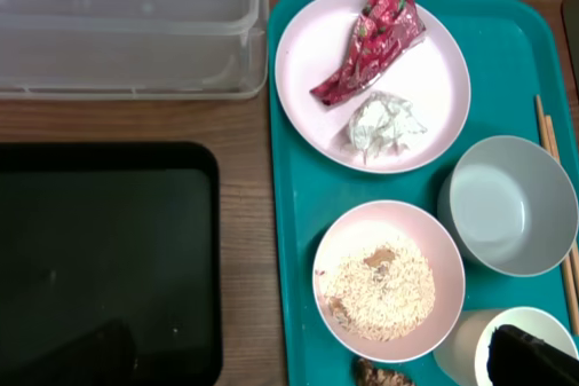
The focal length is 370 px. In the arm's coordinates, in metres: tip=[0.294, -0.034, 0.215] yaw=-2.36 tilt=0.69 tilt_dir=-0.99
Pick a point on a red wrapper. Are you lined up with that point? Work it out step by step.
Red wrapper: pixel (389, 26)
Going straight down, the gripper lands at: (268, 304)
Offset right in the image ≈ 0.099 m
Offset up in the image ≈ 0.248 m
Image right, in the arm's axes = (cos(yaw), sin(yaw)) = (cos(-2.36), sin(-2.36)) = (-0.710, -0.704)
Image up, in the arm's axes = (-sin(yaw), cos(yaw)) = (0.704, -0.710)
Move = offset right · image right + offset up · image up = 0.099 · (-0.710, -0.704) + 0.248 · (0.704, -0.710) = (0.104, -0.246) m
Goal = tip + move = (0.294, -0.034) + (0.104, -0.246) = (0.398, -0.280) m
Length of the move = √(0.104² + (-0.246)²) = 0.267 m
Lined up (within 0.02 m)? 0.267 ≥ 0.02, so no
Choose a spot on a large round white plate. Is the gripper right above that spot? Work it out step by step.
Large round white plate: pixel (425, 78)
Going straight down, the gripper lands at: (268, 304)
Offset right in the image ≈ 0.146 m
Offset up in the image ≈ 0.216 m
Image right, in the arm's axes = (cos(yaw), sin(yaw)) = (cos(-2.36), sin(-2.36)) = (-0.710, -0.704)
Image up, in the arm's axes = (-sin(yaw), cos(yaw)) = (0.704, -0.710)
Move = offset right · image right + offset up · image up = 0.146 · (-0.710, -0.704) + 0.216 · (0.704, -0.710) = (0.048, -0.256) m
Goal = tip + move = (0.294, -0.034) + (0.048, -0.256) = (0.342, -0.290) m
Length of the move = √(0.048² + (-0.256)²) = 0.260 m
Lined up (within 0.02 m)? 0.260 ≥ 0.02, so no
